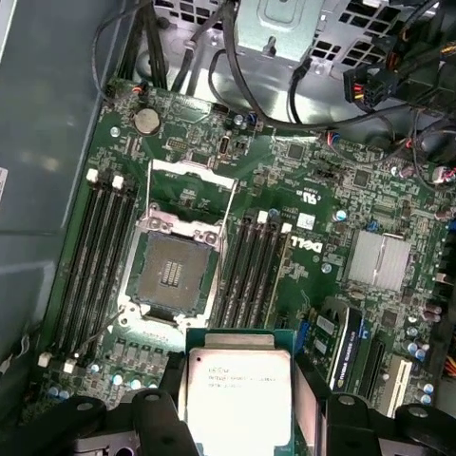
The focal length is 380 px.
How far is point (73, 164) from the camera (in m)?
0.29
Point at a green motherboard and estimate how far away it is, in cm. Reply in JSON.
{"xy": [215, 218], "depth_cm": 30.6}
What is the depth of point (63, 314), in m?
0.30
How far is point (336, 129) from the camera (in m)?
0.32
